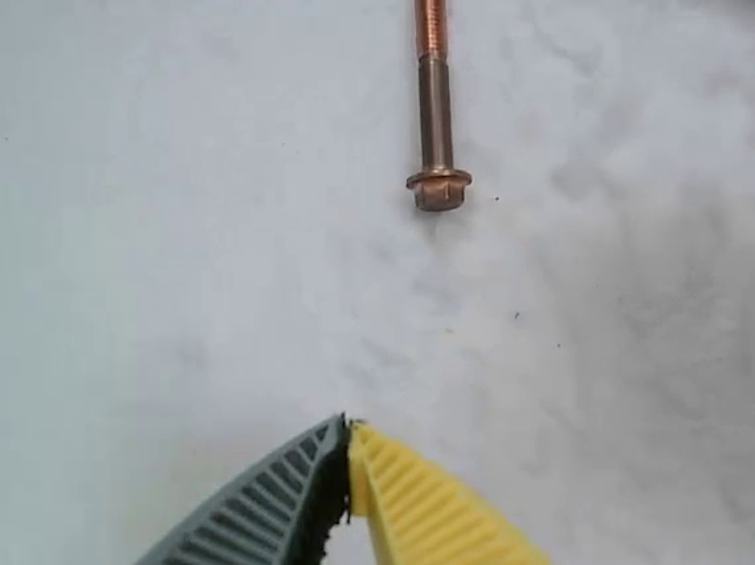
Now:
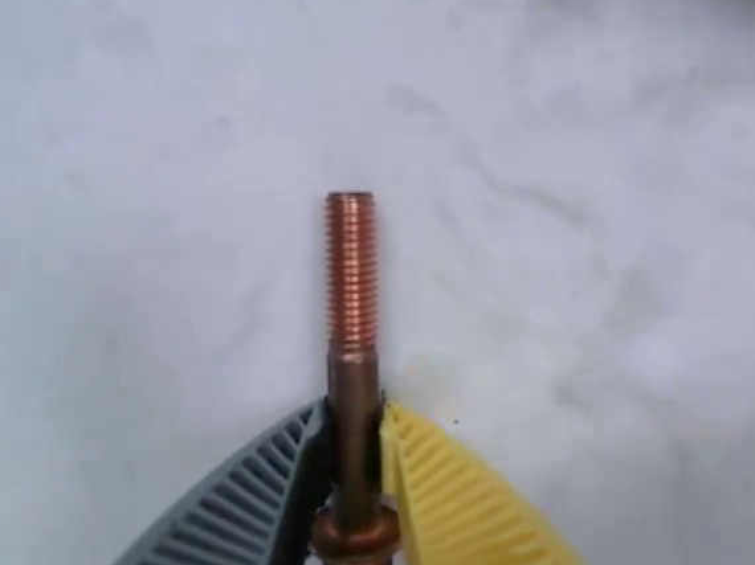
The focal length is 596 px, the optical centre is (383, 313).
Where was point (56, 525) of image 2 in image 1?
[204, 230]
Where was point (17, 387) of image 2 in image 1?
[213, 130]
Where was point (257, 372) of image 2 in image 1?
[362, 138]
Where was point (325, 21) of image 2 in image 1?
out of view
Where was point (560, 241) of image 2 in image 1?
[565, 72]
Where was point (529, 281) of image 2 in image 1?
[541, 95]
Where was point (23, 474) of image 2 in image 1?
[196, 191]
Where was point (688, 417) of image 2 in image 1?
[626, 198]
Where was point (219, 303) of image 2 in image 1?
[350, 90]
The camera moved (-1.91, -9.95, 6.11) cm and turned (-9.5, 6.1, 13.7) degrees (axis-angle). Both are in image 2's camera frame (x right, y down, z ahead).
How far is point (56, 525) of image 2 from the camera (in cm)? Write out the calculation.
In image 1: (204, 230)
Lens distortion: small
Without the rotation = (204, 230) rotated by (9.5, -6.1, -13.7) degrees = (97, 178)
Parallax in y = 178 - 525 = -347 px
Pixels from centre = 178 - 313 = -135 px
Depth = (focal length * move down - pixels from centre * move ahead) / parallax = (596 * (-9.95) - (-135) * 6.11) / (-347) = (-5930.2 - (-824.85)) / (-347) = -5105.35 / (-347) = 14.7 cm
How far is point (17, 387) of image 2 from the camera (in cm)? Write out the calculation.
In image 1: (213, 130)
Lens distortion: small
Without the rotation = (213, 130) rotated by (9.5, -6.1, -13.7) degrees = (73, 65)
Parallax in y = 65 - 387 = -322 px
Pixels from centre = 65 - 313 = -248 px
Depth = (focal length * move down - pixels from centre * move ahead) / parallax = (596 * (-9.95) - (-248) * 6.11) / (-322) = (-5930.2 - (-1515.28)) / (-322) = -4414.92 / (-322) = 13.7 cm
